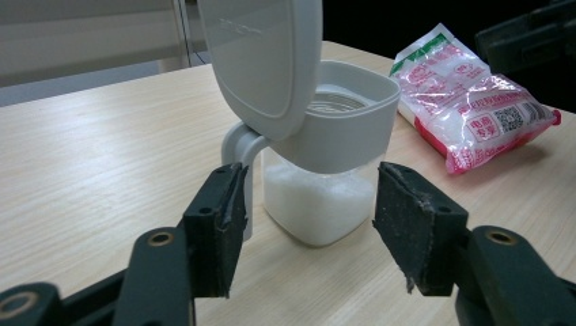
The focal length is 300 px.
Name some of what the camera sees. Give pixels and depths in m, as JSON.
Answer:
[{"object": "grey flip lid", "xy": [262, 61], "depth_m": 0.118}, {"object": "jar", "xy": [326, 163], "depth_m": 0.158}]

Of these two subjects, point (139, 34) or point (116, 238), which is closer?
point (116, 238)

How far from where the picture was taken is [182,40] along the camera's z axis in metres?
1.54

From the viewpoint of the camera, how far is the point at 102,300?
0.205 feet

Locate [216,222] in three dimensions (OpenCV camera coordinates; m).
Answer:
(-0.017, 0.015, 0.072)

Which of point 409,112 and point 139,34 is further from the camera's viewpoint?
point 139,34

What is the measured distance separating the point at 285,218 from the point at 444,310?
0.11 meters

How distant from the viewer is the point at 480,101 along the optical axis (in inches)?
11.23

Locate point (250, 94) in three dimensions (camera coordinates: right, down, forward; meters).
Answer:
(-0.017, -0.032, 0.137)

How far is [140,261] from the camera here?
61 mm

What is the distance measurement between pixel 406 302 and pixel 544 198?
17.7 cm

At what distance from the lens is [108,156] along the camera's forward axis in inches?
11.24

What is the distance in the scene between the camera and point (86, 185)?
0.25m

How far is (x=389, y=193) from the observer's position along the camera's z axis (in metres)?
0.09

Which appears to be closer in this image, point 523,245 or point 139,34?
point 523,245

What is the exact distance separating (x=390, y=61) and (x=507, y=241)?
552mm

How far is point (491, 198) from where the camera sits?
0.813 feet

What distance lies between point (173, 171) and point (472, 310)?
0.25 meters
